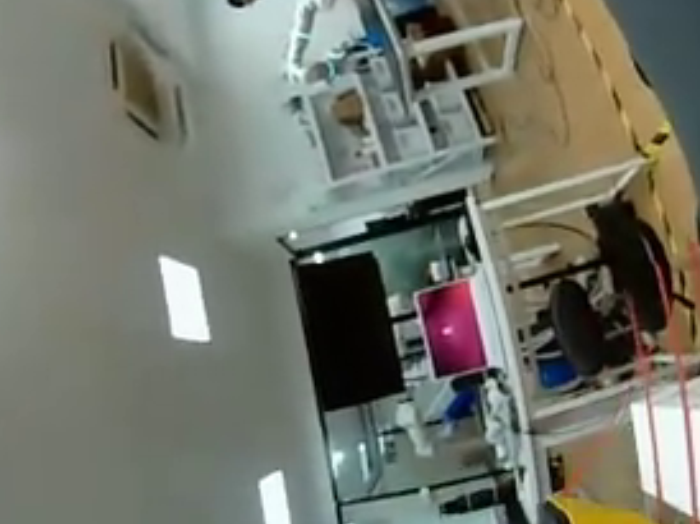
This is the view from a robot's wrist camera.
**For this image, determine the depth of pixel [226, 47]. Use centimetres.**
521.3 centimetres

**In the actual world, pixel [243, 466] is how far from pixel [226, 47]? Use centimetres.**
408.9 centimetres

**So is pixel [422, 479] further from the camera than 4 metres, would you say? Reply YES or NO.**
YES

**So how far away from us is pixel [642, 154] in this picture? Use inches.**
71.0 inches

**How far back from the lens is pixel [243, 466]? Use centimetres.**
406.6 centimetres

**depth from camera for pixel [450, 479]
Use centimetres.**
578.0 centimetres

